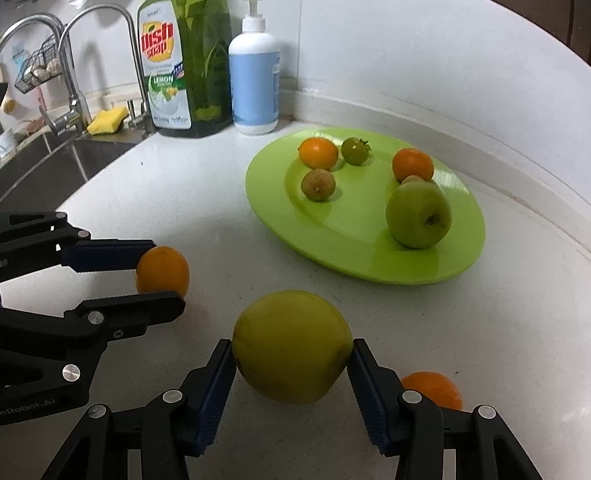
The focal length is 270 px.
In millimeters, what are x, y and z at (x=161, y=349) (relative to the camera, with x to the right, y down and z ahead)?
(-81, 63, 137)

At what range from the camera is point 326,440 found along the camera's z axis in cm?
10.8

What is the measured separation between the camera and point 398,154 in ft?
0.797

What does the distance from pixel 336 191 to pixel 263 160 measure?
0.244 ft

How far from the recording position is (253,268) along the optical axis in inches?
7.20

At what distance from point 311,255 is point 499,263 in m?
0.184

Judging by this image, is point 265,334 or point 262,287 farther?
point 262,287

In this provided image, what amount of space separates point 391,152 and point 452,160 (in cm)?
10.1

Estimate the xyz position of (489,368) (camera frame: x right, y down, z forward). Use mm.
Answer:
(134, 82, 133)

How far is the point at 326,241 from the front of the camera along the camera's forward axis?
0.184m

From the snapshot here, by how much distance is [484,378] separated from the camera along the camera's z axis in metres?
0.128

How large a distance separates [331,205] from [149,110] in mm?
347

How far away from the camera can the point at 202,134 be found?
323 millimetres

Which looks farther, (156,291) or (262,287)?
(262,287)

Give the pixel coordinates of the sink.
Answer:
[68,159]

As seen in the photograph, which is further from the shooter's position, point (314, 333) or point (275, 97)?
point (275, 97)

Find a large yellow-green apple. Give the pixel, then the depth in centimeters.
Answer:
(290, 346), 9.0 centimeters

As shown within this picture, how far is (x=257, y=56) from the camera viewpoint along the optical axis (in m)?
0.248

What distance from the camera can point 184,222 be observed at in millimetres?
213
